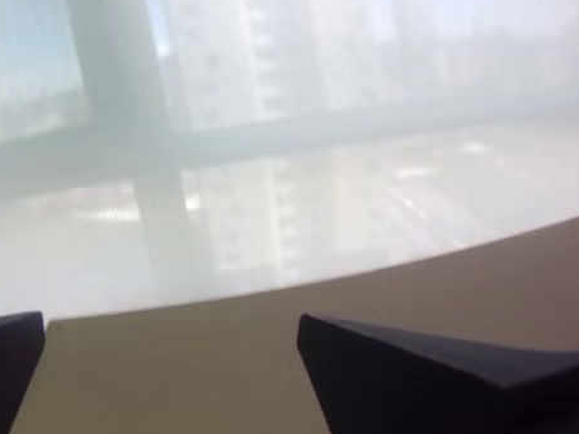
the spot at pixel (47,42) z distance from camera (inches): 24
depth order the spot at pixel (211,140) vs the spot at pixel (206,405) - farther: spot at pixel (211,140)
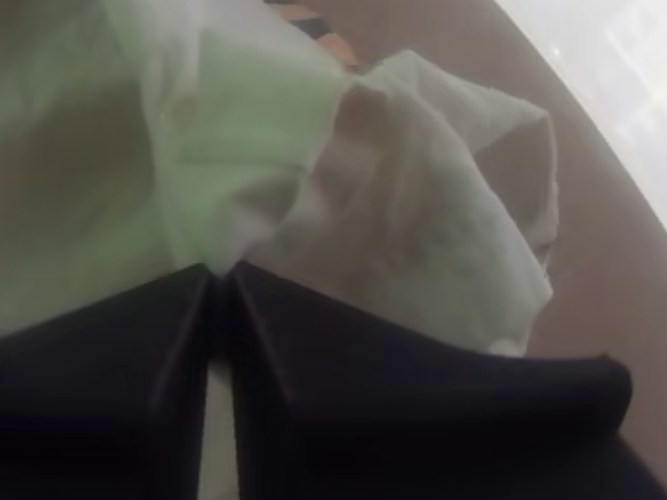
the spot at pixel (601,347) z distance from camera (inches): 12
depth order the spot at pixel (592,144) vs the spot at pixel (35,419) - farther: spot at pixel (592,144)
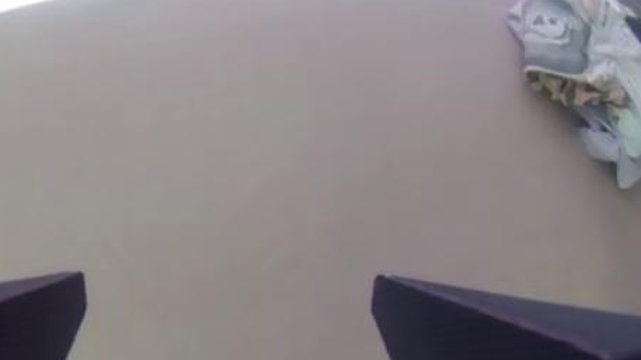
the spot at pixel (50,92) z distance from camera (inches): 15
depth order the spot at pixel (402,115) vs the spot at pixel (86,329) - farther: spot at pixel (402,115)
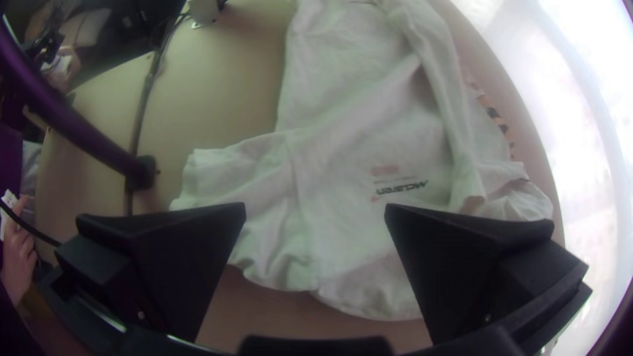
the spot at pixel (493,167) z distance from camera (inches): 8
depth order the spot at pixel (477,84) vs the spot at pixel (424,227) - farther: spot at pixel (477,84)
